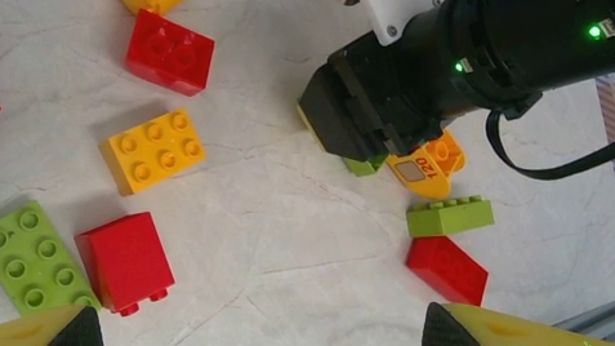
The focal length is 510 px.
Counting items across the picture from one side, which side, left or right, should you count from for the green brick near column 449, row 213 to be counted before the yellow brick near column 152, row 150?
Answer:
Right
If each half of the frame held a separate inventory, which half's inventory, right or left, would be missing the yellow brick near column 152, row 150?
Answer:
Right
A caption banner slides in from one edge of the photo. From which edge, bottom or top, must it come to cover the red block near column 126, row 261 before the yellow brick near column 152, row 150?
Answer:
Bottom
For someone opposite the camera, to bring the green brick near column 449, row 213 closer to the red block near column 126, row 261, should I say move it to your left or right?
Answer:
Right
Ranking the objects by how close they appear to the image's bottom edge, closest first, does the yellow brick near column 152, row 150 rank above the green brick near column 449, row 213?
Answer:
No
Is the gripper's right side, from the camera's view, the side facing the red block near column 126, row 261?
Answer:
No
